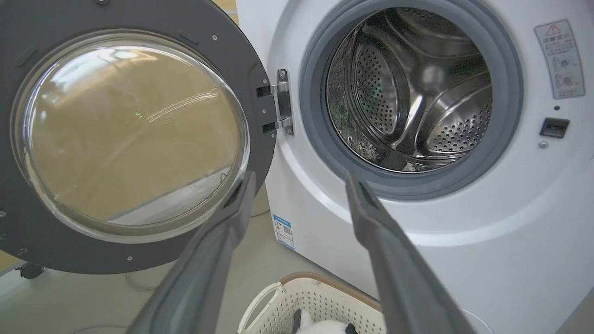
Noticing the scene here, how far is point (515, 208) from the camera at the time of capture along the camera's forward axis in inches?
11.67

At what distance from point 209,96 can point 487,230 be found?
48.5 cm

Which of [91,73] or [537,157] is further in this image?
[91,73]

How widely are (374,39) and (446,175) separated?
1.700ft

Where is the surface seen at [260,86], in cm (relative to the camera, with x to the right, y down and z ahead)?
(-6.8, -15.2, 43.4)

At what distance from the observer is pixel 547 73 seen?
8.98 inches

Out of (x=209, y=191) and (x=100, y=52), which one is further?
(x=209, y=191)

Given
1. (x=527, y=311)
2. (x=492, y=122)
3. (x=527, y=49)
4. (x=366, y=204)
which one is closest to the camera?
(x=366, y=204)

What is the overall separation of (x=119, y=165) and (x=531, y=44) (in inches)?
22.10

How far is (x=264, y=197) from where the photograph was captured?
1.00 metres

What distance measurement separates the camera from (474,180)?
32.2cm

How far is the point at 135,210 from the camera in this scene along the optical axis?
1.266 feet

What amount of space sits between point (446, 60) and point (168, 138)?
0.68 metres

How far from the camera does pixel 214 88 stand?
392mm

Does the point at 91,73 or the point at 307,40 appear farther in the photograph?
the point at 307,40

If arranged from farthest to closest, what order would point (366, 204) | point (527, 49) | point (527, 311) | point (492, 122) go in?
point (527, 311) > point (492, 122) > point (527, 49) > point (366, 204)

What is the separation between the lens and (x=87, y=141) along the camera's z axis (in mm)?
325

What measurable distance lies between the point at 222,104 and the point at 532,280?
55.0 centimetres

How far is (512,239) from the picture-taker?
0.984 feet

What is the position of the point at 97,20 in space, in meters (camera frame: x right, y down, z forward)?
(-0.273, -0.200, 0.298)

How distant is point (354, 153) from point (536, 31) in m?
0.35

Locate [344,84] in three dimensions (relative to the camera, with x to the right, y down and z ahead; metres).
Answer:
(0.164, -0.273, 0.760)

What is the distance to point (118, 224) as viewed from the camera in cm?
37.6
